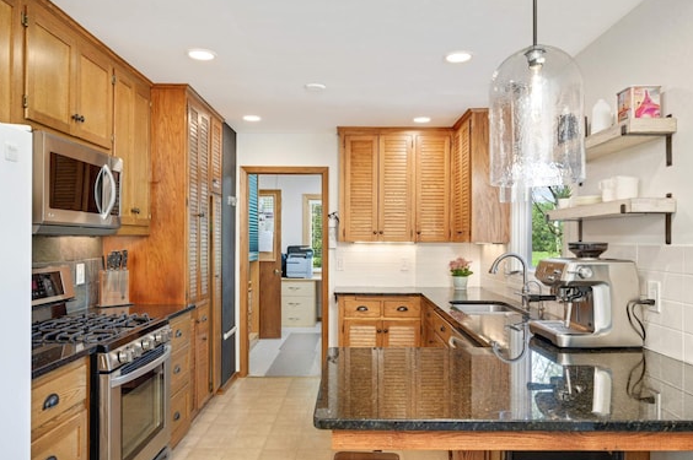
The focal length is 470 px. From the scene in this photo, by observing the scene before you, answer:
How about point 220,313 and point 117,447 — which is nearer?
point 117,447

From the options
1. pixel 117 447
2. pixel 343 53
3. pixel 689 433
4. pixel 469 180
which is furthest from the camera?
pixel 469 180

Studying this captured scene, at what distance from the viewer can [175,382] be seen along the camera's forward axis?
2.96m

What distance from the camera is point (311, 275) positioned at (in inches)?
282

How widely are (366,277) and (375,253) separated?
25 cm

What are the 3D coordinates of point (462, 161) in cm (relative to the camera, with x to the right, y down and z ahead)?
(100, -59, 408)

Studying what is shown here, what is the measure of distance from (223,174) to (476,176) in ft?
7.18

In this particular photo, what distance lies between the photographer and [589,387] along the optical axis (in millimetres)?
1464

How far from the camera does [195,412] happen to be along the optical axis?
138 inches

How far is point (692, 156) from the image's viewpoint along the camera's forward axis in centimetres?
173

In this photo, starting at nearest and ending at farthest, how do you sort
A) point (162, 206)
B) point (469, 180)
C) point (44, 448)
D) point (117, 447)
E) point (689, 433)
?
1. point (689, 433)
2. point (44, 448)
3. point (117, 447)
4. point (162, 206)
5. point (469, 180)

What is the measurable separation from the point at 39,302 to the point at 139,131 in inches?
49.3

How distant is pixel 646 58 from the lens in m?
2.01

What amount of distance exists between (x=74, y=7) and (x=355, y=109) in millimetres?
2108

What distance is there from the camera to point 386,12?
2.17m

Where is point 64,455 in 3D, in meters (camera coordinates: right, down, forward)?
(-1.09, 0.87, 1.81)

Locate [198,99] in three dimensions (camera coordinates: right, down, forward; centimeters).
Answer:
(-109, -96, 352)

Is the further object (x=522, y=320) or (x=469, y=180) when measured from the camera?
(x=469, y=180)

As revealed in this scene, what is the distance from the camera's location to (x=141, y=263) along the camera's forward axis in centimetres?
324

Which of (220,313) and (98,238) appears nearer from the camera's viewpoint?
(98,238)

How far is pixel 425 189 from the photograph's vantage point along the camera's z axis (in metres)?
4.40

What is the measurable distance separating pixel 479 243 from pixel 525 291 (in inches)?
55.9

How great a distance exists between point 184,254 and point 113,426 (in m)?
1.38
